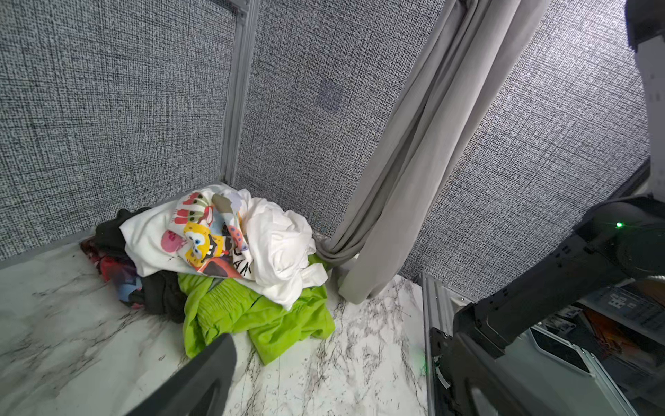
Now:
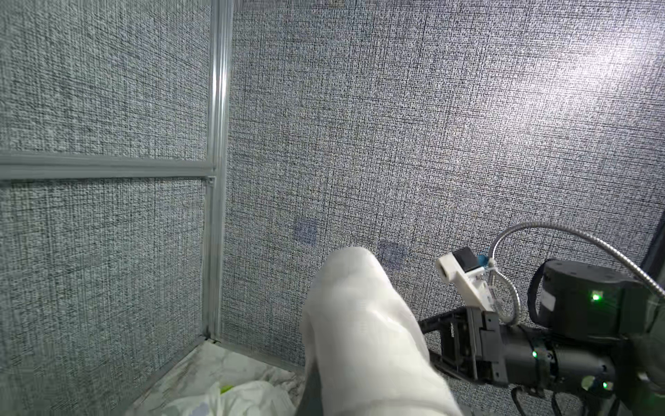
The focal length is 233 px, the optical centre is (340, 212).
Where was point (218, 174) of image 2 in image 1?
[250, 11]
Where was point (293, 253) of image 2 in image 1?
[314, 118]
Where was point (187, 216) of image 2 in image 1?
[216, 51]
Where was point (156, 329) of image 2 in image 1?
[184, 155]
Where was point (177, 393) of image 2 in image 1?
hidden
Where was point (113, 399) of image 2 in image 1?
[151, 197]
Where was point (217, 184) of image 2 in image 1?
[248, 24]
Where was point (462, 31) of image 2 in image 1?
out of view
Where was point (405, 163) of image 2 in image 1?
hidden
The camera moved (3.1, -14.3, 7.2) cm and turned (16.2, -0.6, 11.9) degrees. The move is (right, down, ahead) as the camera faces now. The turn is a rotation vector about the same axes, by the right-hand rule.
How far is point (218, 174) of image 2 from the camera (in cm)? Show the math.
Same point in image 1: (250, 11)
Lens distortion: small, but non-square pixels can throw off triangulation
Depth ≈ 63.3 cm
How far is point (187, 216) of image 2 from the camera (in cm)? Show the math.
Same point in image 1: (216, 51)
Lens distortion: small, but non-square pixels can throw off triangulation
Depth ≈ 59.9 cm
